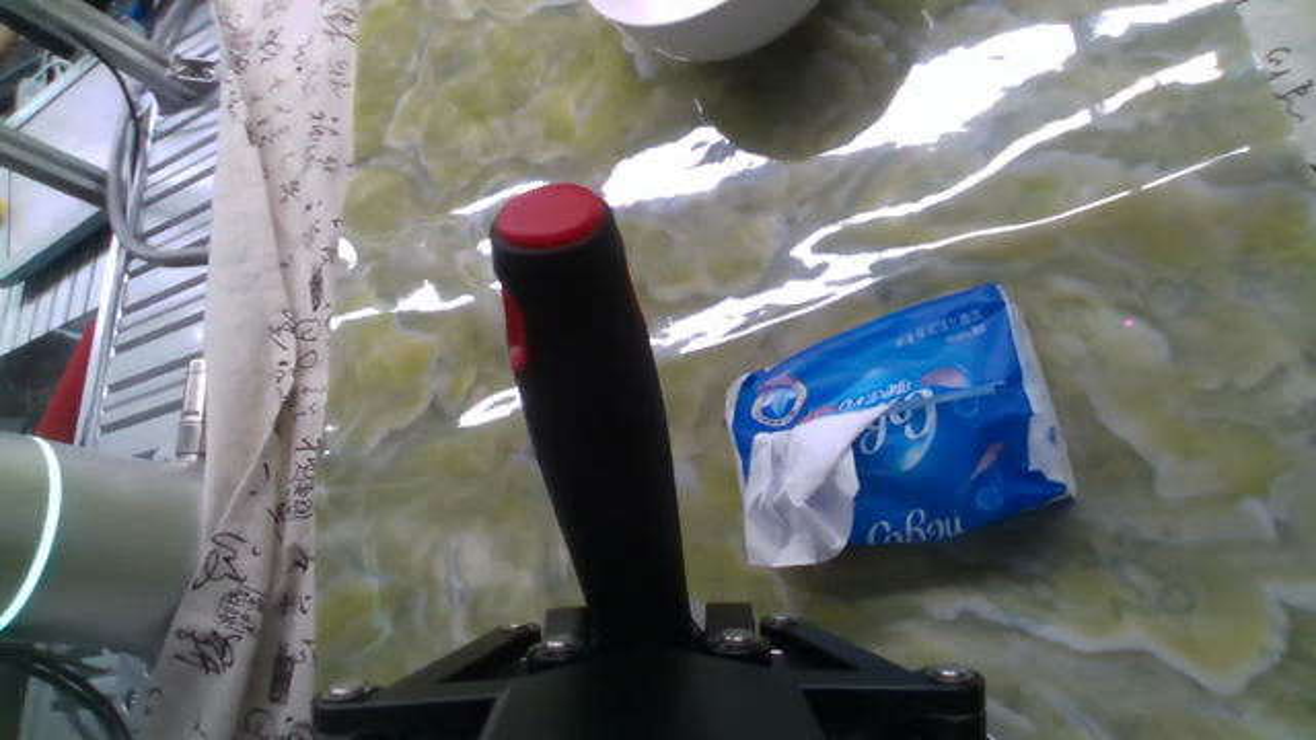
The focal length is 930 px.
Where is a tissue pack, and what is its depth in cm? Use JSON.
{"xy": [897, 440], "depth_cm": 41.1}
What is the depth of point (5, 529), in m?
0.528
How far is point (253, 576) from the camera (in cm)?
63.4
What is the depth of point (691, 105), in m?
0.599
